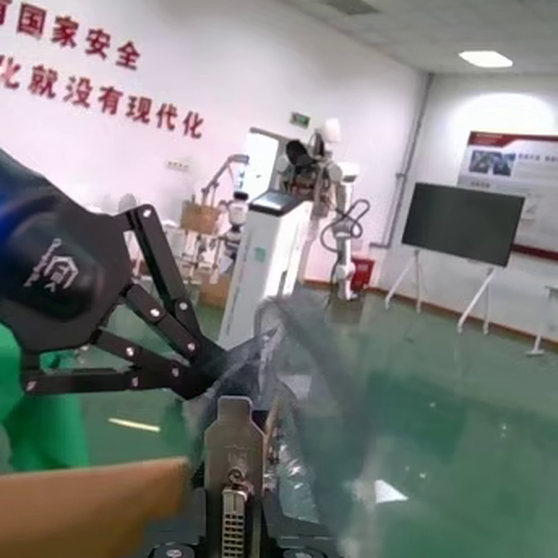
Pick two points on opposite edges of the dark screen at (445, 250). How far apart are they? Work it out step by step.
True size ≈ 118.5 cm
Endpoints: (402, 239), (505, 266)
Size in pixels = sqrt((505 - 402)^2 + (266 - 239)^2) = 106 px
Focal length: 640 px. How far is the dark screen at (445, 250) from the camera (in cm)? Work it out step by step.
Depth = focal length * true size / size in pixels = 640 * 118.5 / 106 = 715.5 cm
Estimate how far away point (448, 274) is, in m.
7.216
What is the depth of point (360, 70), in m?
7.501
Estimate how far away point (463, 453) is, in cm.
333.8
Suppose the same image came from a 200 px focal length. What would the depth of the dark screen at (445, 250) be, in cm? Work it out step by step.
Depth = focal length * true size / size in pixels = 200 * 118.5 / 106 = 223.6 cm
